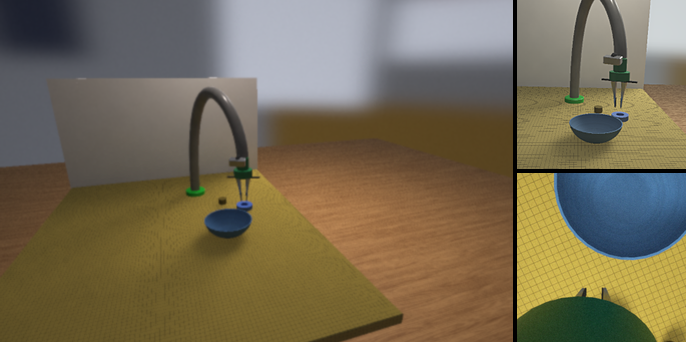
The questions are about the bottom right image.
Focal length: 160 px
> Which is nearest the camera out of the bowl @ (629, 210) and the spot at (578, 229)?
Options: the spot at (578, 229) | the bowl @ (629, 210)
the spot at (578, 229)
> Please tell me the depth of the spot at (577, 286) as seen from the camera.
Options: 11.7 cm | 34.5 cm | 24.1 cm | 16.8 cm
24.1 cm
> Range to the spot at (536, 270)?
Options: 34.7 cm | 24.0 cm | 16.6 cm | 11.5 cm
24.0 cm
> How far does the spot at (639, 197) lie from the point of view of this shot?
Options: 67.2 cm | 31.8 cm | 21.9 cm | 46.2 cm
21.9 cm
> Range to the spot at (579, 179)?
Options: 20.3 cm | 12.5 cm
20.3 cm
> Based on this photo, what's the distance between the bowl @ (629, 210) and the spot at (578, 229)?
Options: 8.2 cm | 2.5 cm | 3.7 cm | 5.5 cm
8.2 cm
